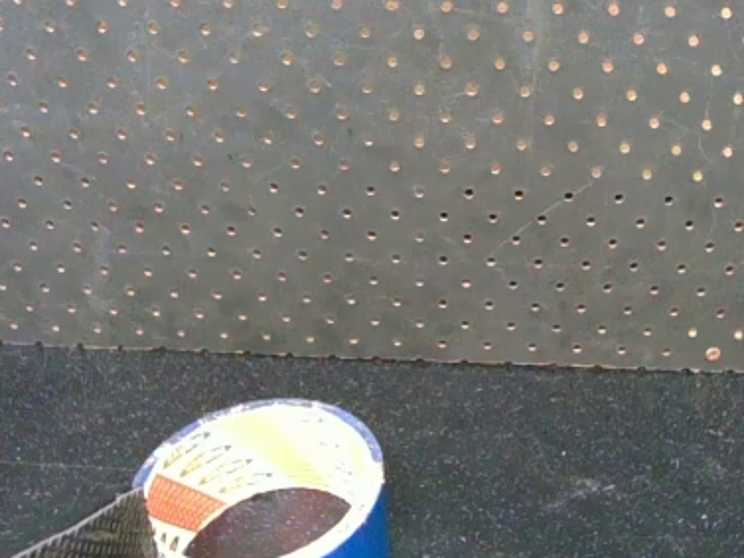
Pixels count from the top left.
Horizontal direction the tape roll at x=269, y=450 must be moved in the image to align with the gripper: right.
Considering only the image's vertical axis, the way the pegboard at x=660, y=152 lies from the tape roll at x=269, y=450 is up.
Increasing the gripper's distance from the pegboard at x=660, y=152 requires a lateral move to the left.
